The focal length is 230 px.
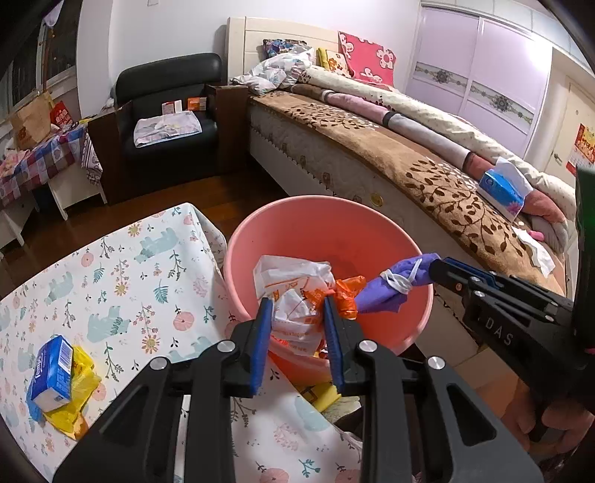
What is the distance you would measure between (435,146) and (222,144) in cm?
105.8

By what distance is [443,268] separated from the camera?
0.483 ft

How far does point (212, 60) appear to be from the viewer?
1.16 m

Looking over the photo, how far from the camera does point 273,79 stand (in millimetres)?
1053

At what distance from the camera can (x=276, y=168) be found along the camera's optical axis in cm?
105.8

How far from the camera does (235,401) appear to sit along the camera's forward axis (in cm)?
15.1

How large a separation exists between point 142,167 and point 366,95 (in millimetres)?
1164

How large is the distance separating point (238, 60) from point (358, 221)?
1.72 metres

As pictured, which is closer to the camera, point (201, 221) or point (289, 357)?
point (289, 357)

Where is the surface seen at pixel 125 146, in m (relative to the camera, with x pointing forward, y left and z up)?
(0.836, 0.873, 0.498)

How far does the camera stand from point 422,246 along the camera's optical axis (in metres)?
0.49

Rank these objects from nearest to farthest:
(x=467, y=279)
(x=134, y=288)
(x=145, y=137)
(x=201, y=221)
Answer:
(x=467, y=279)
(x=134, y=288)
(x=201, y=221)
(x=145, y=137)

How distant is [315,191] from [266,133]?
0.47m

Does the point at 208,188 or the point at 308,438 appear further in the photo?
the point at 208,188

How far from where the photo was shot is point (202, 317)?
201 mm

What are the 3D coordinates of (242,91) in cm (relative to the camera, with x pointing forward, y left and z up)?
(99.5, 29.7, 81.6)

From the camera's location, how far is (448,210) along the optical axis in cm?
40.6
